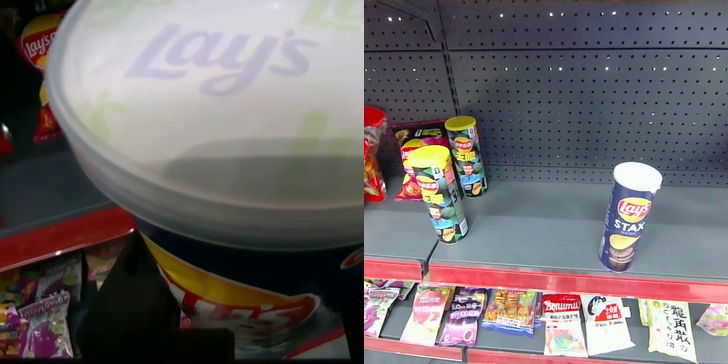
The photo places the spot at pixel (x=36, y=45) at a depth of 49.7cm.
The photo places the spot at pixel (x=11, y=345) at a depth of 73.9cm.
The photo places the spot at pixel (x=68, y=161) at a depth of 50.4cm.
The photo places the spot at pixel (x=50, y=228) at a depth of 41.2cm.
The photo places the spot at pixel (x=57, y=342) at a depth of 72.2cm.
